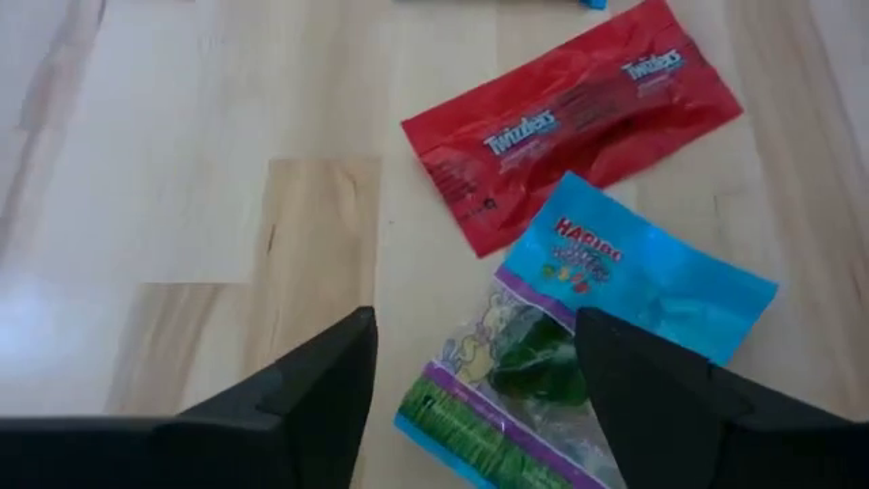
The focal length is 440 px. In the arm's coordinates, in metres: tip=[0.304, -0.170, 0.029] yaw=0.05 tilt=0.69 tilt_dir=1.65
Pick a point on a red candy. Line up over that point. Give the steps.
Red candy: at (570, 116)
Going straight down, the gripper lands at: (474, 341)
Error right in the image ≈ 0.036 m
Error up in the image ≈ 0.076 m
Image right, in the arm's axes = (cos(yaw), sin(yaw)) = (cos(0.05), sin(0.05)) = (0.999, 0.050)
Image up, in the arm's axes = (-sin(yaw), cos(yaw)) = (-0.050, 0.999)
Move = error right × image right + error up × image up = 0.036 × (0.999, 0.050) + 0.076 × (-0.050, 0.999) = (0.032, 0.078) m
Target = tip + move = (0.304, -0.170) + (0.032, 0.078) = (0.336, -0.092) m
Distance to move = √(0.032² + 0.078²) = 0.084 m
Lined up before moving (within 0.02 m)? 0.084 ≥ 0.02, so no
